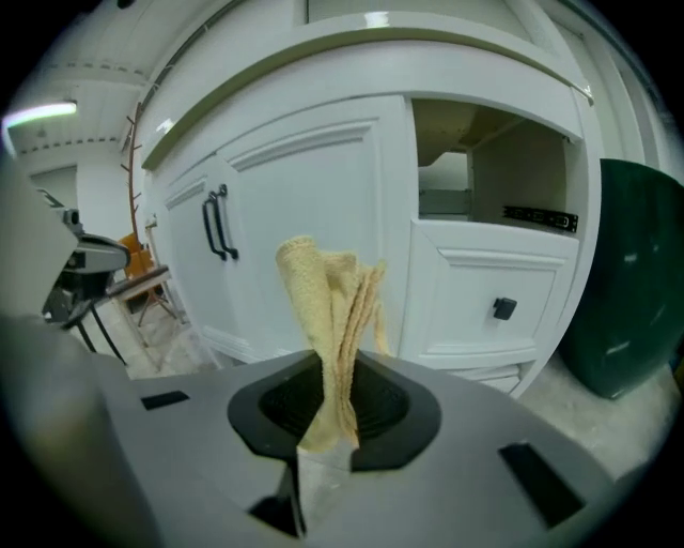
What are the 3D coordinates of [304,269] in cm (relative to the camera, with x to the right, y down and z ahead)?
(-2.4, -0.1, 9.7)

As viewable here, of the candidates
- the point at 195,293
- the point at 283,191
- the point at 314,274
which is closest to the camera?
the point at 314,274

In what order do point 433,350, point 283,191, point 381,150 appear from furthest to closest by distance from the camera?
1. point 433,350
2. point 283,191
3. point 381,150

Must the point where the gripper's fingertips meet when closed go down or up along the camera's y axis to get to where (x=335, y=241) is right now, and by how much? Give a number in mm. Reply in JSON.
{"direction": "up", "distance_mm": 93}

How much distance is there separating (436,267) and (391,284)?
2.49 inches

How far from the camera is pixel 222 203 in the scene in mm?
228

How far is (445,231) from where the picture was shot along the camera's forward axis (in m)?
0.172

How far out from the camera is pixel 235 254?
0.838ft

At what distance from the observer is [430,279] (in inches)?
7.82

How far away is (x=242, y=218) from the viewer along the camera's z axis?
0.233 m

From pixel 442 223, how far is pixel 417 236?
0.035m

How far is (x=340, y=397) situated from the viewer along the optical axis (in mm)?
96

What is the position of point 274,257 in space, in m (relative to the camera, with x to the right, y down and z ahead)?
(-0.110, -0.022, 0.245)

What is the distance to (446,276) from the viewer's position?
0.628 feet

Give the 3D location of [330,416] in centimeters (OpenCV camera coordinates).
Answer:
(-0.9, 10.9, 9.7)

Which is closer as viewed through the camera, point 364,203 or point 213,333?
point 364,203

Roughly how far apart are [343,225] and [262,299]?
0.206 meters

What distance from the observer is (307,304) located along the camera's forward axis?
0.096 metres

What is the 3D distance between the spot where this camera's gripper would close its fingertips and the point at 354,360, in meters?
0.023

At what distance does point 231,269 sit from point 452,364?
453 mm

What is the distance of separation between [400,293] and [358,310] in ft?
0.464

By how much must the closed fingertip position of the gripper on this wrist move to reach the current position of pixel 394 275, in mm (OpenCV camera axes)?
(76, -47, 103)

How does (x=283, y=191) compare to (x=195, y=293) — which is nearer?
(x=283, y=191)

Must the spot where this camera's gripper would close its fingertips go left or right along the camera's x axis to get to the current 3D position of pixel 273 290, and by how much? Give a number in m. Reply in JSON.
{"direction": "left", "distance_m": 0.117}

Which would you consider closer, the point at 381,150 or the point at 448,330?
the point at 381,150

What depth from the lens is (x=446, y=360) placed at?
0.234 meters

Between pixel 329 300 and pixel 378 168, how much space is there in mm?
160
